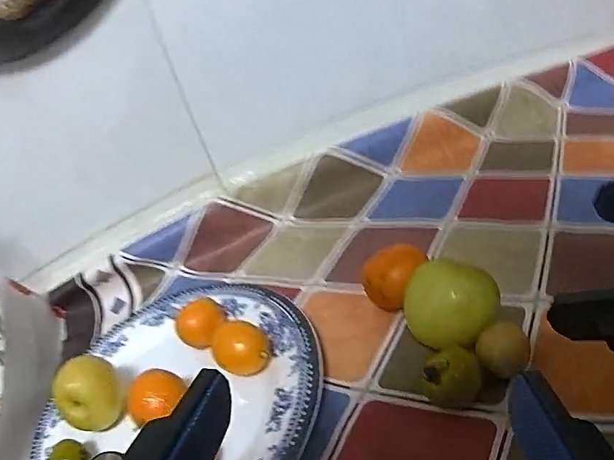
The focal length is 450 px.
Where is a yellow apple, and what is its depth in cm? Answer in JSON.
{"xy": [87, 390], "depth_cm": 22.1}
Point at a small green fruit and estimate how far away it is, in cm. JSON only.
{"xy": [451, 375], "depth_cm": 19.2}
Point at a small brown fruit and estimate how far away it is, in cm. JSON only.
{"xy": [504, 346], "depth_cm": 19.7}
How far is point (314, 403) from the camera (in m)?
0.209
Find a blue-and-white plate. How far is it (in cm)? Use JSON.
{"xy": [294, 396], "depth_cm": 22.0}
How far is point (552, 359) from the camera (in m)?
0.208
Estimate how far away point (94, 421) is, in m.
0.222
